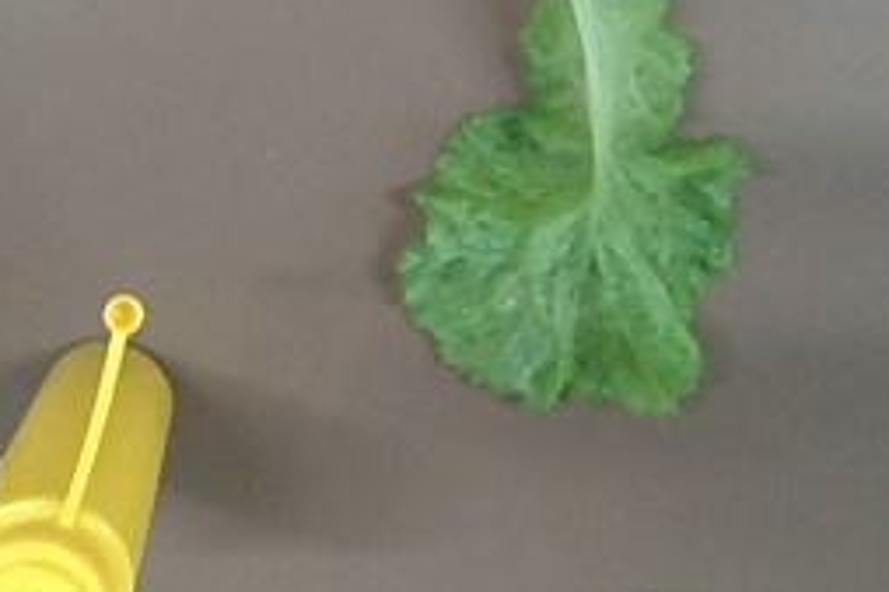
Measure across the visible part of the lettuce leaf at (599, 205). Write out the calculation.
Real size ≈ 13.8 cm
Opposite edges: (499, 391), (688, 43)
Size in the image = √((688 - 499)² + (391 - 43)²) = 396 px
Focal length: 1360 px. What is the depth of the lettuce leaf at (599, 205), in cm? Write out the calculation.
Depth = focal length · real size / size in the image = 1360 · 13.8 / 396 = 47.4 cm
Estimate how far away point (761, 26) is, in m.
0.469
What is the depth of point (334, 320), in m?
0.487
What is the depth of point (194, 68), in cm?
47.1
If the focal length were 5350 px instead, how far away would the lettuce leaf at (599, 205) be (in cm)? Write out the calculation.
Depth = focal length · real size / size in the image = 5350 · 13.8 / 396 = 186.4 cm
